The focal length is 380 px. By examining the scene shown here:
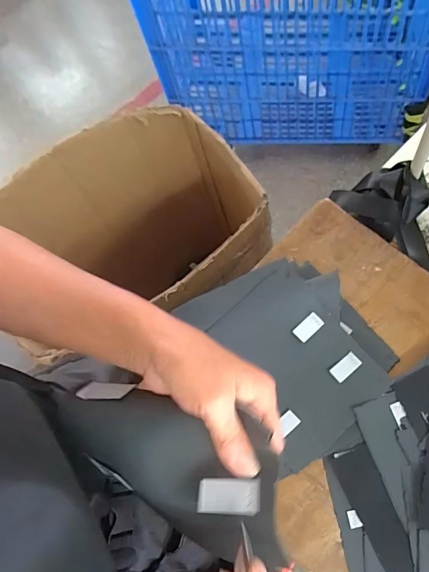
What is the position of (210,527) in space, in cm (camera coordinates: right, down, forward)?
(-0.5, 16.1, 22.4)

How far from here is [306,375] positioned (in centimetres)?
43.4

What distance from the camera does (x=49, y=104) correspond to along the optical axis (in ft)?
8.599

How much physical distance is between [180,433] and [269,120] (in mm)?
1544

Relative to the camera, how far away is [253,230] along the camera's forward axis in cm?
83.8

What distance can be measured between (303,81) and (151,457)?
5.439 feet

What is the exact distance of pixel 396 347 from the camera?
44.2 cm

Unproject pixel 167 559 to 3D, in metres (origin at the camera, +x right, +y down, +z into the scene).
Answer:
(-0.051, 0.274, 0.337)

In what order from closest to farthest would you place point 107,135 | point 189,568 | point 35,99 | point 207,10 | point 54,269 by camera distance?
1. point 54,269
2. point 189,568
3. point 107,135
4. point 207,10
5. point 35,99

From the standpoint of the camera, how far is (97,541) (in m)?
0.211

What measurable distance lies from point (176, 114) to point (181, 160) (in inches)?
4.10

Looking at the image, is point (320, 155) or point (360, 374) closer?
point (360, 374)

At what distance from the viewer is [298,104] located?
1550 mm

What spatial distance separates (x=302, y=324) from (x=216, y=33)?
1939mm

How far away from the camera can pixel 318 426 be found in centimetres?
40.5

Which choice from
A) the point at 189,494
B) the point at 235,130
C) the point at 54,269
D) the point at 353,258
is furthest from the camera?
the point at 235,130

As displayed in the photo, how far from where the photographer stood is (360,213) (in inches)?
21.23

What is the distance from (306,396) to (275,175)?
1467 millimetres

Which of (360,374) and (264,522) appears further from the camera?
(360,374)

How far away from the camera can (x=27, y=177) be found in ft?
3.295

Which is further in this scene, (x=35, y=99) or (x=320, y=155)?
(x=35, y=99)

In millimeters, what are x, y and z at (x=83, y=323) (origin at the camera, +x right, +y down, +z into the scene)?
(-80, 32, 276)

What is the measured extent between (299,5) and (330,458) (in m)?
1.801
